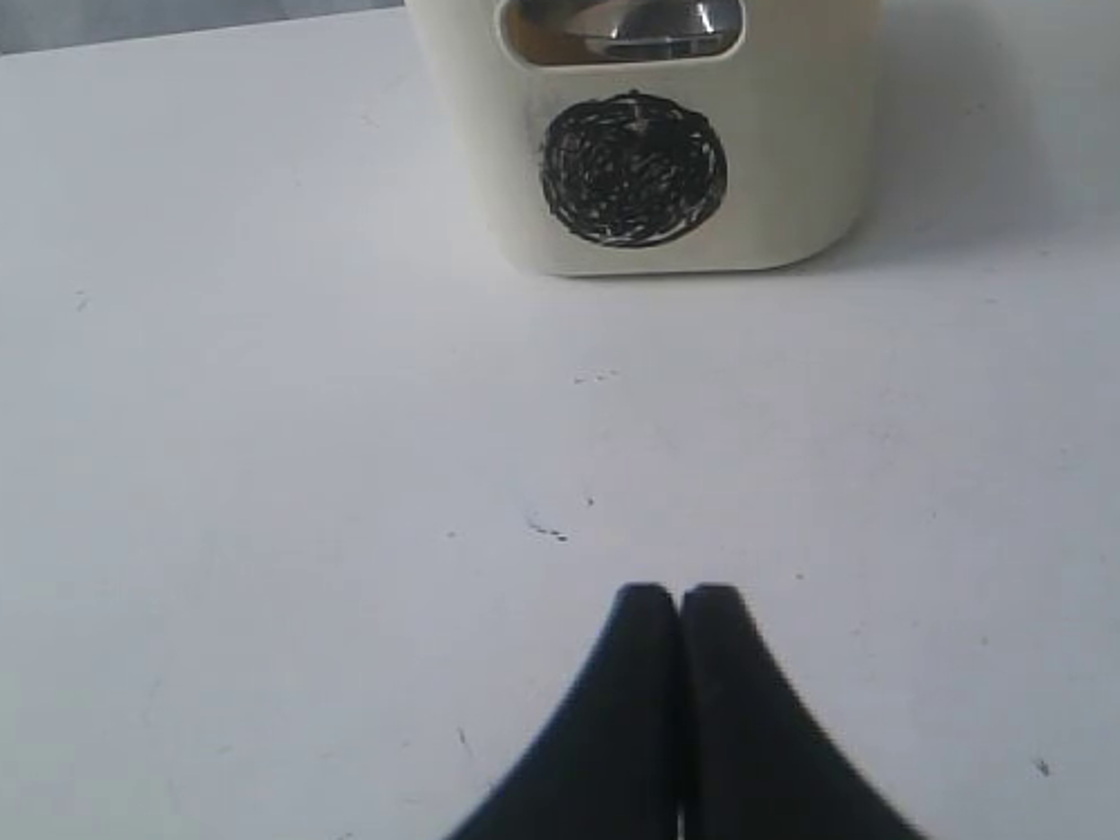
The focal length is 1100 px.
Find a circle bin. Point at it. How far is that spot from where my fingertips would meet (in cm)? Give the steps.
Where the fingertips would meet: pixel (678, 665), depth ≈ 12.0 cm
Circle bin: pixel (654, 70), depth ≈ 36.2 cm
Forward = object depth - fingertip depth = 36.2 - 12.0 = 24.2 cm
Right of the fingertips ≈ -0.4 cm
Down from the fingertips ≈ -13.0 cm
Total distance = √(forward² + right² + down²) = √(24.2² + (-0.4)² + (-13.0)²) = 27.5 cm
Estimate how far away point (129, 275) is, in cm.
47.9
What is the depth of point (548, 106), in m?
0.375
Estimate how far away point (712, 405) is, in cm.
36.9
